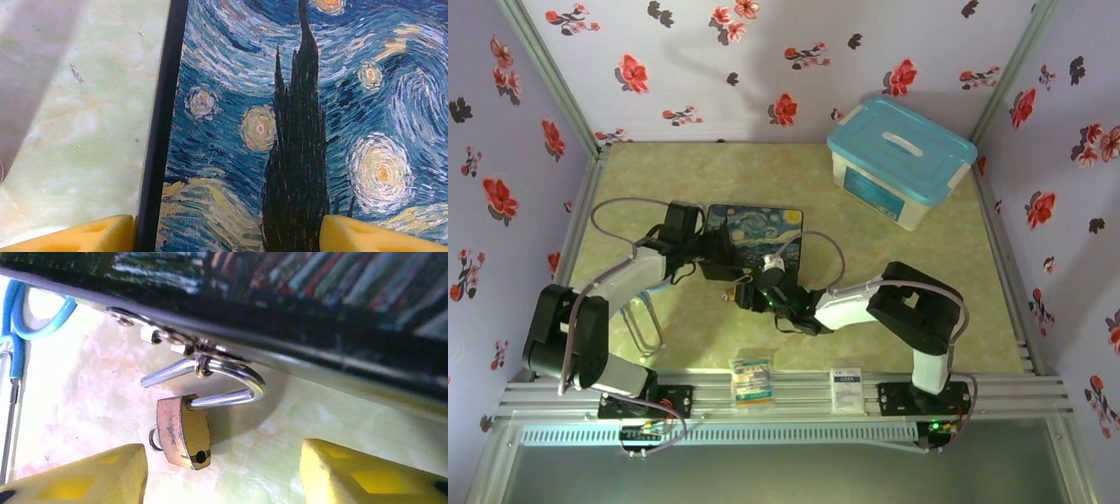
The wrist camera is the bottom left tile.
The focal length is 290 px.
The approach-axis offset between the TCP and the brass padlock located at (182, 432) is 0.02 metres.
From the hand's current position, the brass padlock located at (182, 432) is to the left.
